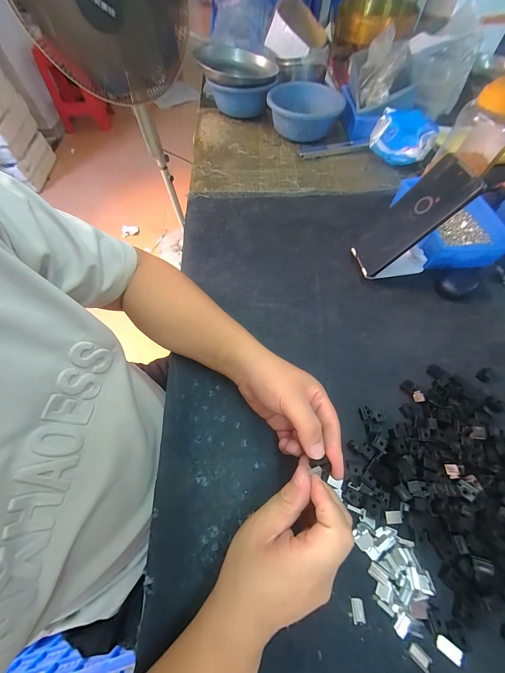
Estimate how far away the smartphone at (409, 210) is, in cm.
35.7
